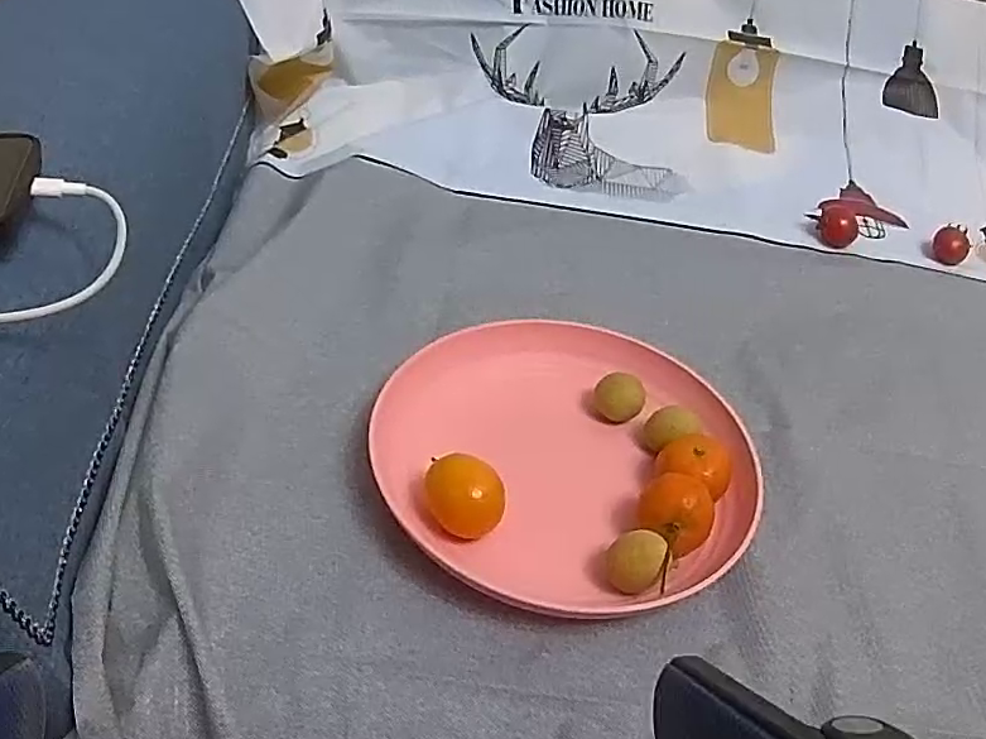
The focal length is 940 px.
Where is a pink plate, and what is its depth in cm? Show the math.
Location: (503, 393)
Opposite edges: (374, 405), (754, 532)
Size in the image = sqrt((754 - 374)**2 + (532 - 405)**2) = 401 px
Actual size ~ 20.0 cm
Depth = focal length * actual size / size in the image = 940 * 20.0 / 401 = 46.9 cm
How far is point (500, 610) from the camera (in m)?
0.41
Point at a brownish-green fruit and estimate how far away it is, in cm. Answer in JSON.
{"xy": [671, 421], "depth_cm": 47.6}
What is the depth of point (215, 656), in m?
0.39
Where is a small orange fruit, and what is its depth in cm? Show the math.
Location: (460, 489)
Opposite edges: (464, 454), (464, 538)
Size in the image = 538 - 454 = 84 px
Actual size ~ 3.9 cm
Depth = focal length * actual size / size in the image = 940 * 3.9 / 84 = 43.6 cm
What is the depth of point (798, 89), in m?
0.72
